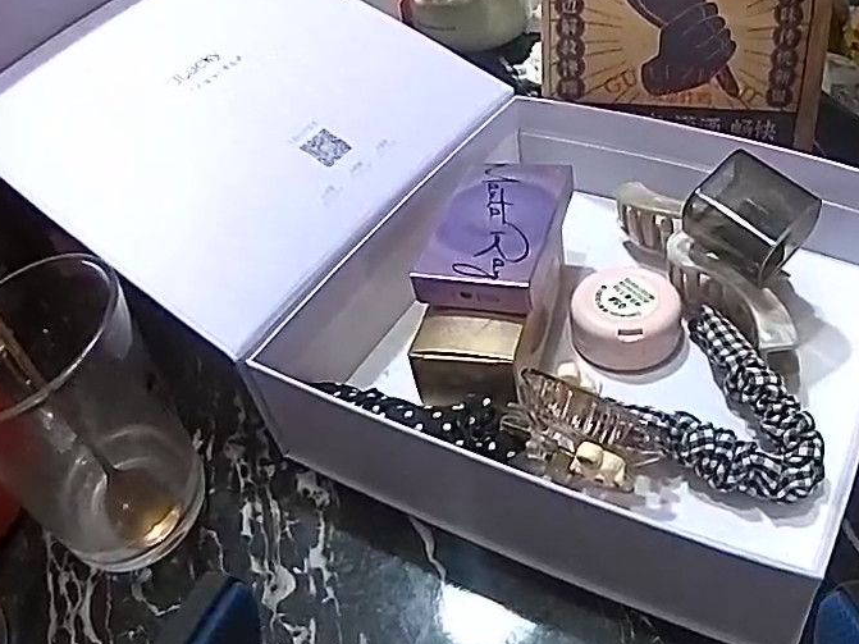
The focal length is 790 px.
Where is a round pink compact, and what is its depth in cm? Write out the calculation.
Position in the image: (622, 314)
Edges: (570, 320), (681, 320)
Span in pixels = 681 - 570 = 111 px
Actual span ≈ 4.8 cm
Distance from the camera = focal length · actual span / span in pixels = 790 · 4.8 / 111 = 34.2 cm
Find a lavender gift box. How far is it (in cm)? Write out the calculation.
Position in the image: (494, 250)
Edges: (438, 227), (560, 244)
Span in pixels = √((560 - 438)² + (244 - 227)²) = 123 px
Actual span ≈ 5.2 cm
Distance from the camera = focal length · actual span / span in pixels = 790 · 5.2 / 123 = 33.4 cm
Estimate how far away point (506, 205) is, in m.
0.340
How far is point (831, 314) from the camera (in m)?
0.357
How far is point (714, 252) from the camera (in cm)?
32.3
